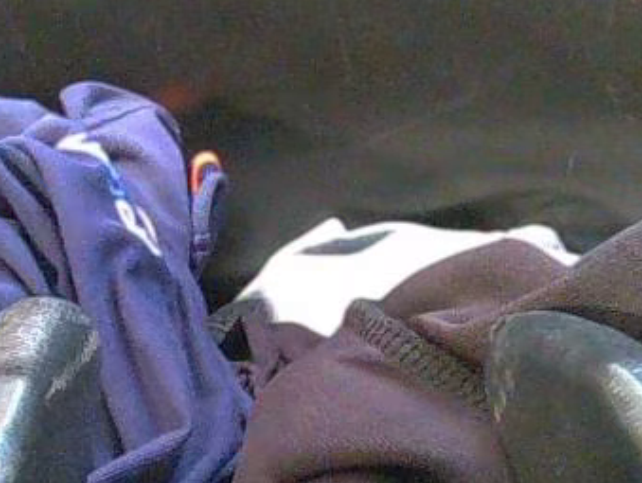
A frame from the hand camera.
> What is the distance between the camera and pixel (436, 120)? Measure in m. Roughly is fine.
0.27 meters.
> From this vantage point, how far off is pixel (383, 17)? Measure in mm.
251 millimeters.
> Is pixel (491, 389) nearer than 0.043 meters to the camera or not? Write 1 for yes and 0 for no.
0
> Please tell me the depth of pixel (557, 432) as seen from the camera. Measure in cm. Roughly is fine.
9 centimeters.
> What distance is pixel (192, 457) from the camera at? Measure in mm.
166 millimeters.
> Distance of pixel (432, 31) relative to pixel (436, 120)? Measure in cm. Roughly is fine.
3 centimeters.
